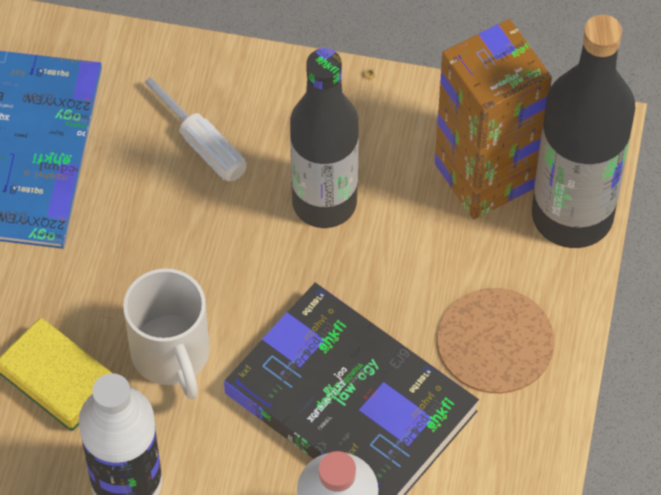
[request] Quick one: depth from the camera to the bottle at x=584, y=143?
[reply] Around 2.20 metres
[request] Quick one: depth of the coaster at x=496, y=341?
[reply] Around 2.31 metres
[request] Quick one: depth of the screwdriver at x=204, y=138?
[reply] Around 2.39 metres
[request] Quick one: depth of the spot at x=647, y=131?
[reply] Around 3.23 metres
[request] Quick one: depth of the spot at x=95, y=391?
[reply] Around 2.09 metres
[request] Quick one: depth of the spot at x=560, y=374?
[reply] Around 2.30 metres
